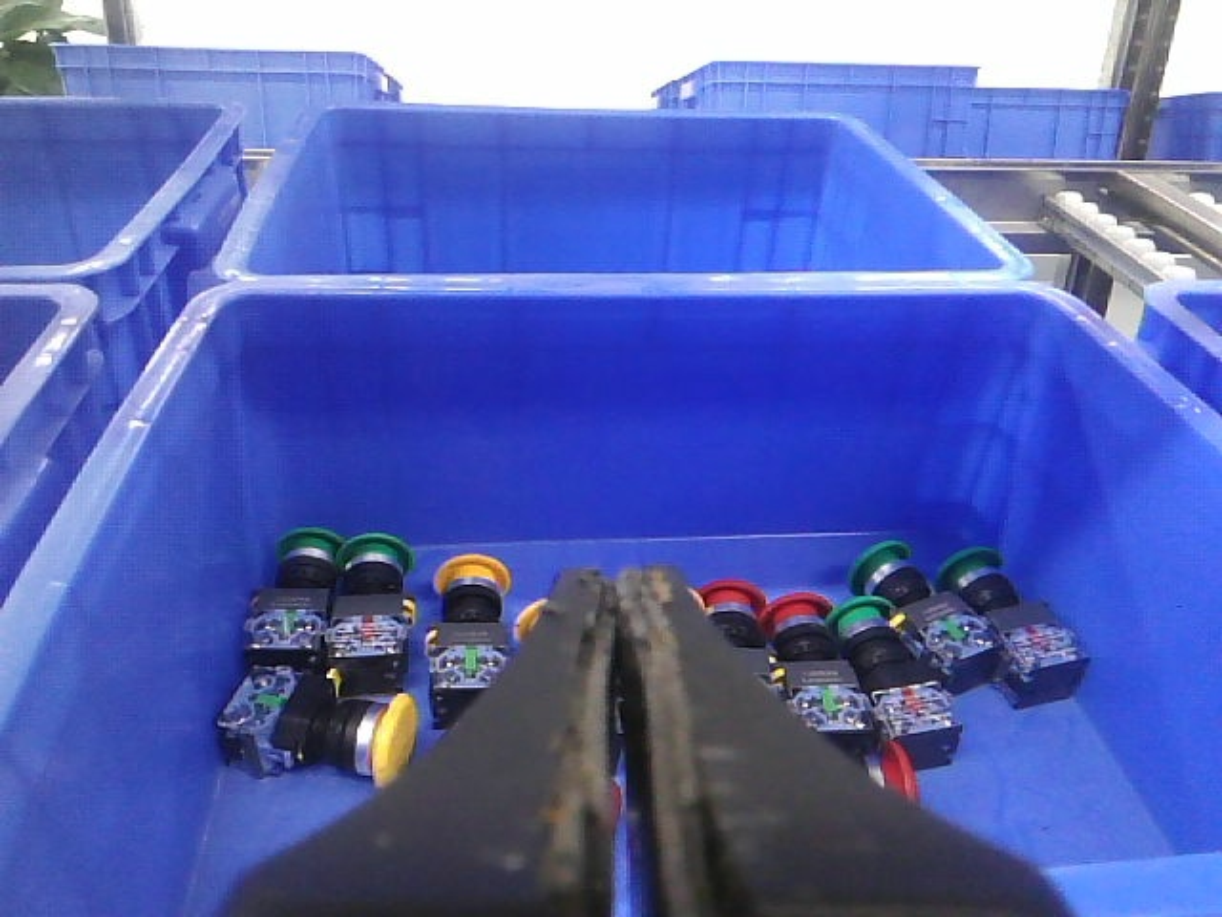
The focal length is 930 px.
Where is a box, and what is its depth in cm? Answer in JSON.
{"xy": [392, 190], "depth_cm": 73.9}
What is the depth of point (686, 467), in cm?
52.1
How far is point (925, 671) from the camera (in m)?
0.437
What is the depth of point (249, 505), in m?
0.453
